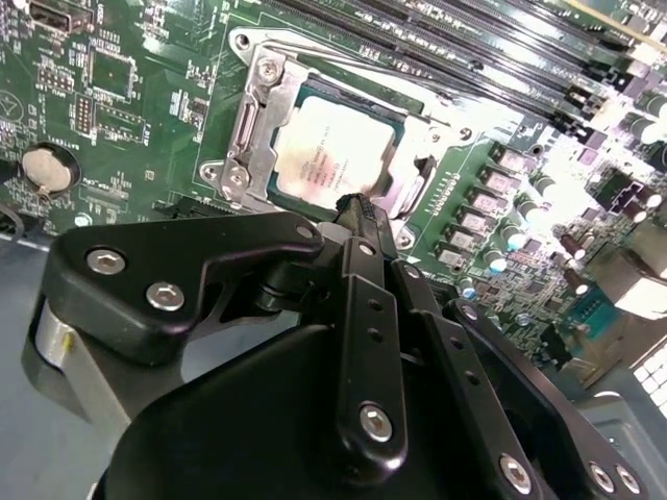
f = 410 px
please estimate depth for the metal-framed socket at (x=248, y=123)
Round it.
about 0.17 m

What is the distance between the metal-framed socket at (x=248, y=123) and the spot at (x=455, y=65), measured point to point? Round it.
about 0.08 m

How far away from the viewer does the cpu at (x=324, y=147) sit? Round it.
about 0.17 m

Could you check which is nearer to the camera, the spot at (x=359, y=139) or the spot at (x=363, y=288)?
the spot at (x=363, y=288)

